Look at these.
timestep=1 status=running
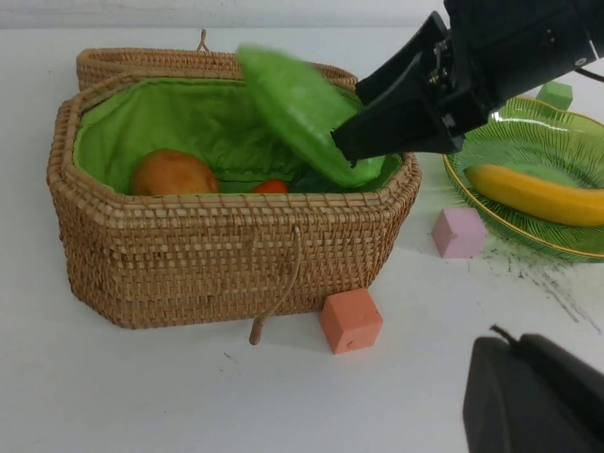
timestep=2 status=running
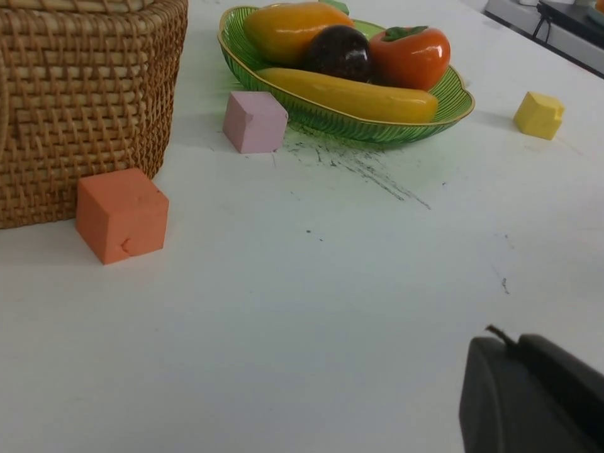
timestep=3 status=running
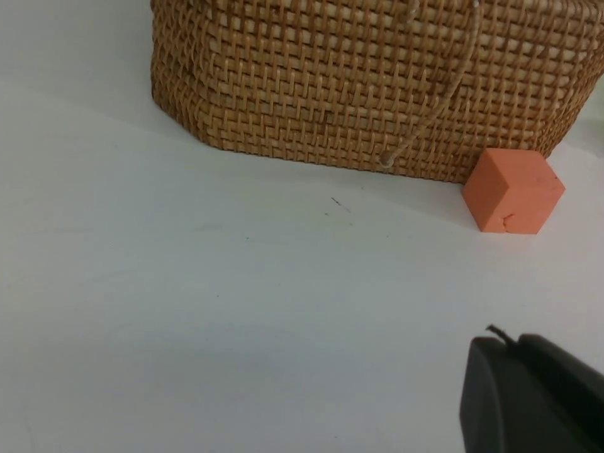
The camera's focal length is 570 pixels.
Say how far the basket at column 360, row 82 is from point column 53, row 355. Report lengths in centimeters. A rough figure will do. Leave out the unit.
20
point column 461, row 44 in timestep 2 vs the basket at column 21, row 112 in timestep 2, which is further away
point column 461, row 44 in timestep 2
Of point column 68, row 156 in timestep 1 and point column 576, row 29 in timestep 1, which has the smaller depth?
point column 576, row 29 in timestep 1
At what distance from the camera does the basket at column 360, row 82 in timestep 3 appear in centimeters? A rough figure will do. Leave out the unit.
31
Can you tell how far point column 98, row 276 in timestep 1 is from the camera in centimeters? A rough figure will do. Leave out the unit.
38
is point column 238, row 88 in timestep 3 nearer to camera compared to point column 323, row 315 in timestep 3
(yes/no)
No
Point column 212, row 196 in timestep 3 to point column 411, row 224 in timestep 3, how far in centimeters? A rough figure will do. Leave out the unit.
12
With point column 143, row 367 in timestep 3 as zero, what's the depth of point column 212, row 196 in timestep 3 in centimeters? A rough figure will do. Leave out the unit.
9
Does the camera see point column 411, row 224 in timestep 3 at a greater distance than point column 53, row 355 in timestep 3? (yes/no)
Yes
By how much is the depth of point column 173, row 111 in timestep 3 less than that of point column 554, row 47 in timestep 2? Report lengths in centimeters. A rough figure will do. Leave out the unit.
81
